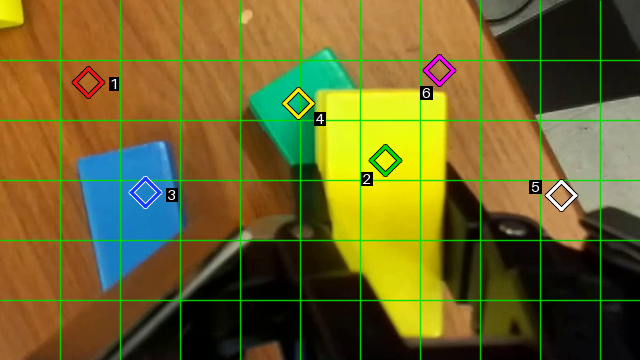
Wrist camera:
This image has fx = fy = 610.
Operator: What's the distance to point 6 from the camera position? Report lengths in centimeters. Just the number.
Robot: 22
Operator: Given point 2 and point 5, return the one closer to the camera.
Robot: point 2
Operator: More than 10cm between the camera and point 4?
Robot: yes
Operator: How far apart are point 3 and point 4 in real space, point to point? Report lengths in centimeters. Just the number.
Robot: 6
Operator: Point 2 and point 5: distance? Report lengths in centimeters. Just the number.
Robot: 10
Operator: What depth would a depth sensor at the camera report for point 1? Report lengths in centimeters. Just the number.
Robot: 20
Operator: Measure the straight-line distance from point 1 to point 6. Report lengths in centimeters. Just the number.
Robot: 12
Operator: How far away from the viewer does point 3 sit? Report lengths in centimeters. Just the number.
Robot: 19
